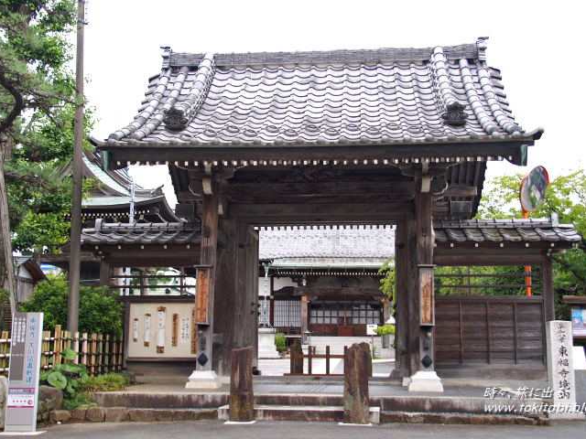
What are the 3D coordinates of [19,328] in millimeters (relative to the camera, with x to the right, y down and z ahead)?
(-3754, 1503, 8427)

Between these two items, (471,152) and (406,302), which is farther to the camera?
(406,302)

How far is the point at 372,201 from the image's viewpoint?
11.8 m

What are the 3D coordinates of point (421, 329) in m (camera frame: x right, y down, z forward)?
(2.13, 1.83, 10.12)

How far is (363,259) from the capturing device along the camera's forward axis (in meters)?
29.6

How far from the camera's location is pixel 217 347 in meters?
11.4

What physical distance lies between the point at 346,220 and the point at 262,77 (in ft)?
12.8

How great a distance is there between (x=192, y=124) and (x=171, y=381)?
4.97 metres

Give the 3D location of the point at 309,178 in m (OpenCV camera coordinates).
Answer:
(0.31, -0.75, 11.18)

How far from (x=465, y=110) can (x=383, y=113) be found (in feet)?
5.07

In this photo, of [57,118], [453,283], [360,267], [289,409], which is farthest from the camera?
[360,267]

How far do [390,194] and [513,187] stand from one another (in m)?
15.1

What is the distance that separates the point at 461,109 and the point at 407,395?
4816 millimetres

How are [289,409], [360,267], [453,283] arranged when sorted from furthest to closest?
[360,267] → [453,283] → [289,409]

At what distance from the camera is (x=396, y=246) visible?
469 inches

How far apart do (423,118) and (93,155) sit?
17.8 metres

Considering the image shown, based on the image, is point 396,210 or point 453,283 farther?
point 453,283

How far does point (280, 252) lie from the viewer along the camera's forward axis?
104 ft

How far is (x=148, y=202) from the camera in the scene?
72.2 ft

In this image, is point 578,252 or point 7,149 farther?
point 578,252

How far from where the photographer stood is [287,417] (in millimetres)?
8735

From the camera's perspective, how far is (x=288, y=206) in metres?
12.0

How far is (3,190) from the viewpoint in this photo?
35.4ft
